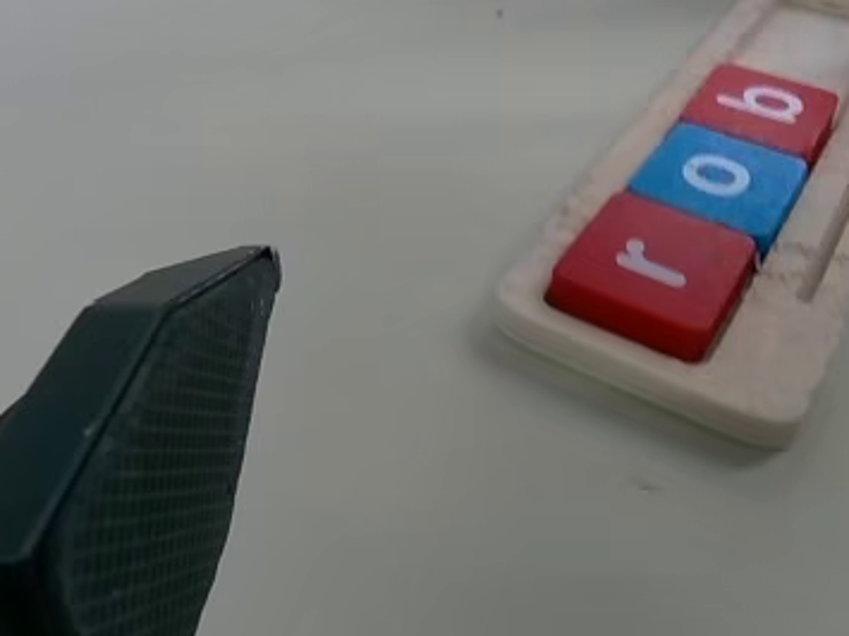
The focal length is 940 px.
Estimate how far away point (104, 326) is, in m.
0.07
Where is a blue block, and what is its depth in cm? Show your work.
Pixel: (737, 185)
Edges: (658, 147), (789, 210)
Apparent size = sqrt((789 - 658)^2 + (210 - 147)^2) = 145 px
Actual size: about 3.3 cm
Distance = focal length * actual size / apparent size = 940 * 3.3 / 145 = 21.4 cm
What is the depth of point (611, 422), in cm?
16.6
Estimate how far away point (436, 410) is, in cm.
16.7
